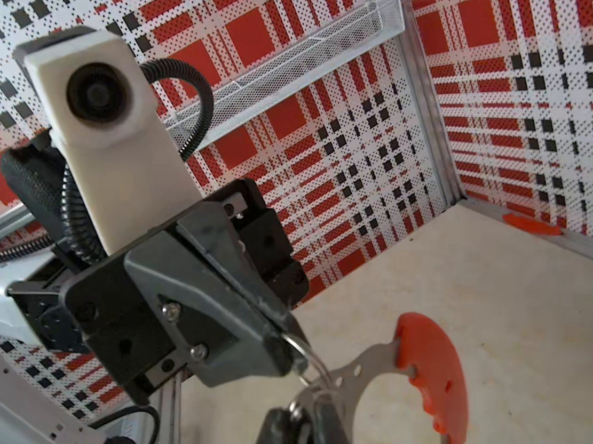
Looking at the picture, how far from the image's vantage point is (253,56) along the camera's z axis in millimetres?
674

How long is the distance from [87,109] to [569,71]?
1.972 ft

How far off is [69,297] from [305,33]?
0.67 metres

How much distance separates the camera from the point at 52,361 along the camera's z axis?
28.67 inches

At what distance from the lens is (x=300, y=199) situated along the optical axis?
783 millimetres

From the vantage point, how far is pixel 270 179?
2.468 feet

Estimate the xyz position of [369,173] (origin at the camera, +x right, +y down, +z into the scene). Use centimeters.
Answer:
(16.5, -10.1, 81.1)

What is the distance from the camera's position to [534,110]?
0.58 meters

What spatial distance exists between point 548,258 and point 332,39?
515 millimetres

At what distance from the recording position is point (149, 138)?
0.15m

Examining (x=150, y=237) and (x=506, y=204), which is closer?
(x=150, y=237)

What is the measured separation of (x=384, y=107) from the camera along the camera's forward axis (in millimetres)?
777

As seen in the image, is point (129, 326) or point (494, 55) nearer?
point (129, 326)

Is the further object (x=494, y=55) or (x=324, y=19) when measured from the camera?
(x=324, y=19)

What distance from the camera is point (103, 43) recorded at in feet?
0.41

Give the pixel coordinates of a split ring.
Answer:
[310, 356]

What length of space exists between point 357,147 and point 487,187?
11.54 inches

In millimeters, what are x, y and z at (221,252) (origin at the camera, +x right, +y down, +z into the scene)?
(-28, 11, 135)
